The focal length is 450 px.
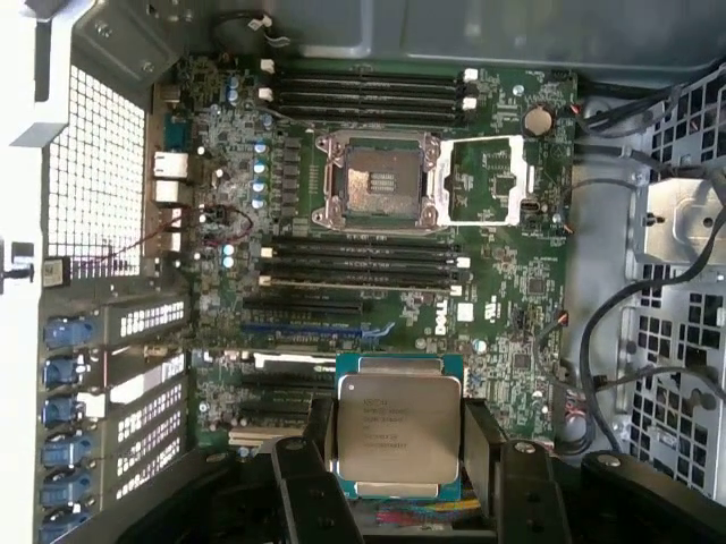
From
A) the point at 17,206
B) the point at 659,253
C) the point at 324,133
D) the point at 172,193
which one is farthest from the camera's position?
the point at 324,133

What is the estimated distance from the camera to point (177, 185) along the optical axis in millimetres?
314

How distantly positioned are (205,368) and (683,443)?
1.118 ft

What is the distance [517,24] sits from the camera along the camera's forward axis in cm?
28.1

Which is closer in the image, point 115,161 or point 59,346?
point 59,346

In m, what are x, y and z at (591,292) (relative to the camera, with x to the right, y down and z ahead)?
(0.182, 0.012, 0.358)

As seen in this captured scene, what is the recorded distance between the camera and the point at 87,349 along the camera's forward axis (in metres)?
0.234

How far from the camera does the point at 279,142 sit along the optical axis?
339mm

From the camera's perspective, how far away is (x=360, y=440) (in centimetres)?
15.7

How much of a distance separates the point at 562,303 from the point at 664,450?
0.122m

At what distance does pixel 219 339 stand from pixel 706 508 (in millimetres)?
316

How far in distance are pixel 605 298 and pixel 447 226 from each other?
14.3 centimetres

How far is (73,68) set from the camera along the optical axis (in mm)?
229

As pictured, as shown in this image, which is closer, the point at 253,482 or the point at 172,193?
the point at 253,482

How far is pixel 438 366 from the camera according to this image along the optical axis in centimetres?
16.2

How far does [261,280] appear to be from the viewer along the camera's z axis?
322 mm

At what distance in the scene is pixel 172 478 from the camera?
0.307 ft

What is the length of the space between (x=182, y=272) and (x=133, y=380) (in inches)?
3.90

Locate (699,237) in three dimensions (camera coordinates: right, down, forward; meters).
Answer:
(0.195, -0.023, 0.258)

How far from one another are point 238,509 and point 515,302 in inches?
11.21

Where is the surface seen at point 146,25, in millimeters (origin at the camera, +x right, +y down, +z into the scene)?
(-121, -141, 248)

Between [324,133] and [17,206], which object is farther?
[324,133]

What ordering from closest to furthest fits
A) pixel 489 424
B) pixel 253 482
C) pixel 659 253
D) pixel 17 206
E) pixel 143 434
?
pixel 253 482, pixel 489 424, pixel 17 206, pixel 659 253, pixel 143 434
